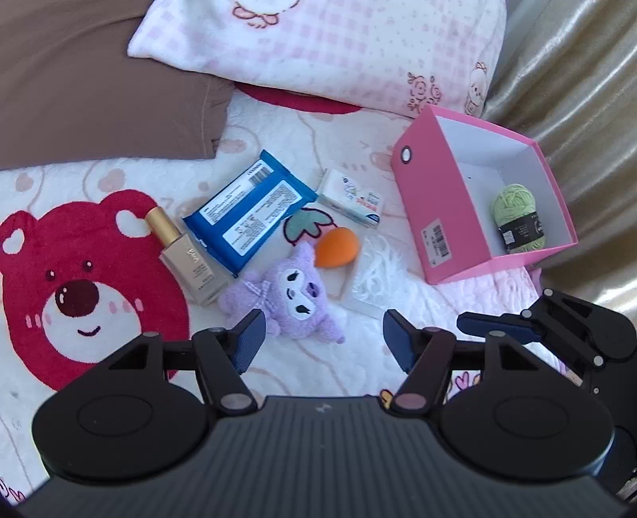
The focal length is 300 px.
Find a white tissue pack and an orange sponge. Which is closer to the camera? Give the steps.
White tissue pack: at (352, 199), depth ≈ 34.9 cm
Orange sponge: at (339, 247), depth ≈ 31.0 cm
Depths: 31.0 < 34.9
Closer: orange sponge
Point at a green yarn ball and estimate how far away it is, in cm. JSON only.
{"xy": [515, 214], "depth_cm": 40.1}
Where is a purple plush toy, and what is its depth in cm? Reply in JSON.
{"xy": [295, 293], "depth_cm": 26.9}
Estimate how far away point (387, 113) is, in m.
0.451
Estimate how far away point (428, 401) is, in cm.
6.0
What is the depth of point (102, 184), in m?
0.265
